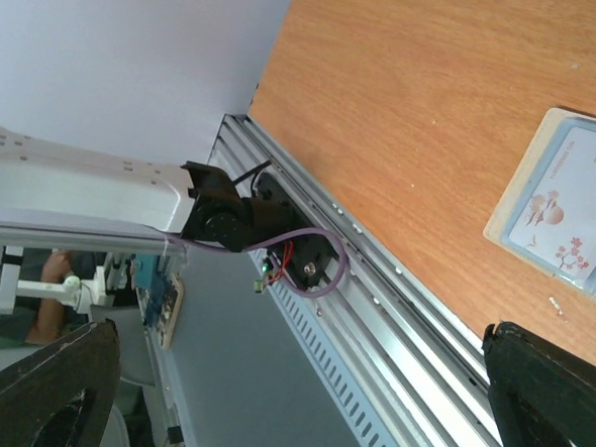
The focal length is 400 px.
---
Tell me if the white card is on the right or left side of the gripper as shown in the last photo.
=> right
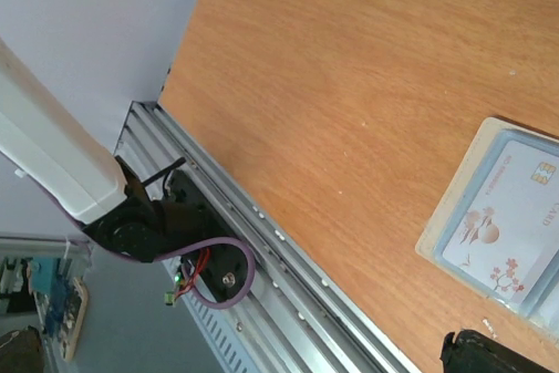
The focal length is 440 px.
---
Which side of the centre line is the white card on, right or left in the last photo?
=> right
